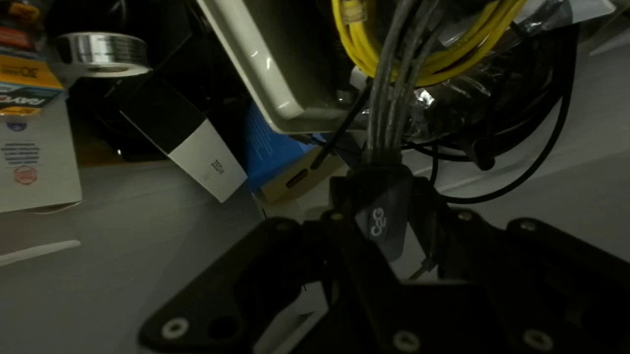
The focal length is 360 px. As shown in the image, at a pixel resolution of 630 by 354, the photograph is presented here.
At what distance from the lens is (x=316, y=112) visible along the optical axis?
22.5cm

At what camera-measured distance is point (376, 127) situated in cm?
16.2

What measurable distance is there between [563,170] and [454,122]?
0.151 meters

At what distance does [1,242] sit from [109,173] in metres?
0.106

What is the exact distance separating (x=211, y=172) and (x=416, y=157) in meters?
0.220

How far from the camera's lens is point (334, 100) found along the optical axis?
0.826ft

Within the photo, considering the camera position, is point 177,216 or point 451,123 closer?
point 451,123

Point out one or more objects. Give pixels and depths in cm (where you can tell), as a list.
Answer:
- extension cables (381, 118)
- bin (256, 59): 19.4 cm
- yellow coil (357, 49): 18.5 cm

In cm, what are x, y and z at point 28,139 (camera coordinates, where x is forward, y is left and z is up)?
(26.3, 21.0, 2.8)

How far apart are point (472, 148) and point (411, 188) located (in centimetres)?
17.3

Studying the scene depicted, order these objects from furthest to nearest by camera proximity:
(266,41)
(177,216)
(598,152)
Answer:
(177,216), (598,152), (266,41)

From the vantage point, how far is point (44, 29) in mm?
246

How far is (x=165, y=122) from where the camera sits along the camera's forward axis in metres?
0.300

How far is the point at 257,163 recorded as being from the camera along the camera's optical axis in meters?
0.417

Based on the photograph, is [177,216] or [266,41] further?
[177,216]

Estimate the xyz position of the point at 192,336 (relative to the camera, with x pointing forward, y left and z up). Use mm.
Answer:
(75, 26, -33)

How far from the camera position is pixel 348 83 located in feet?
0.825

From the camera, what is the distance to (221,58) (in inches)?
12.76
